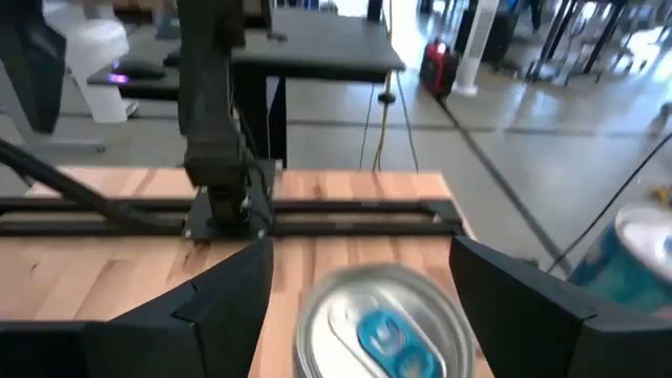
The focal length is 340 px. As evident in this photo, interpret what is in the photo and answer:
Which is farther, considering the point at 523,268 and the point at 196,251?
the point at 196,251

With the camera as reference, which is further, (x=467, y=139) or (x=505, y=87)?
(x=505, y=87)

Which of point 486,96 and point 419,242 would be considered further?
point 486,96

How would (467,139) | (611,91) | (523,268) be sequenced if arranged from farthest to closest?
(611,91) > (467,139) > (523,268)

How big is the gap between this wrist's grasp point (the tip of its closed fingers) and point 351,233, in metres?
0.442

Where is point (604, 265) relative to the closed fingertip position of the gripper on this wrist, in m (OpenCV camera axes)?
(0.107, 0.014, 0.036)

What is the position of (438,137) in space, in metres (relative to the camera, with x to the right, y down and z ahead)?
(0.814, -0.418, 2.632)

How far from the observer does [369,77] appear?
2.700 feet

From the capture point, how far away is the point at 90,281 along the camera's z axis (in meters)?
0.450

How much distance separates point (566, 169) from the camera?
2386mm

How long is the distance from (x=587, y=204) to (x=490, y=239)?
830mm

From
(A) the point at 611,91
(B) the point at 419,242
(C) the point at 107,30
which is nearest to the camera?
(B) the point at 419,242

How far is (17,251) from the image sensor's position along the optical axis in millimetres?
481

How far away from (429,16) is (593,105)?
246.1 cm

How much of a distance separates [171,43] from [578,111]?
3662mm

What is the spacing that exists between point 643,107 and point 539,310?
4.717 meters

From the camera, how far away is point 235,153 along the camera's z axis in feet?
1.429

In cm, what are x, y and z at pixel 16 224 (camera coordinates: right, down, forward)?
(-47.8, 5.0, 50.5)

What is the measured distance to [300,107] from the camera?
9.286 feet

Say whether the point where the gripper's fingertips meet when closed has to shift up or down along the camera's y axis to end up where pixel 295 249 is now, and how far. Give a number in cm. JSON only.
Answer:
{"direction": "down", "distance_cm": 7.1}

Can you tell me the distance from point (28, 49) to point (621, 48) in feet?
17.734

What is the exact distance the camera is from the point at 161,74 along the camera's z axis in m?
0.848

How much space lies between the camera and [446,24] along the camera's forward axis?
14.150 ft

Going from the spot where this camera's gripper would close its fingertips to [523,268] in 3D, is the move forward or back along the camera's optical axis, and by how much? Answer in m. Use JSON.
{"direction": "back", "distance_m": 0.029}

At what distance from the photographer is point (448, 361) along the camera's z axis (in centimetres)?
36.0

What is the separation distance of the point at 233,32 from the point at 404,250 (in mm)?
417

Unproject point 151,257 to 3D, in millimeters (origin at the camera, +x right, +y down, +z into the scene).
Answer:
(-264, 97, 490)
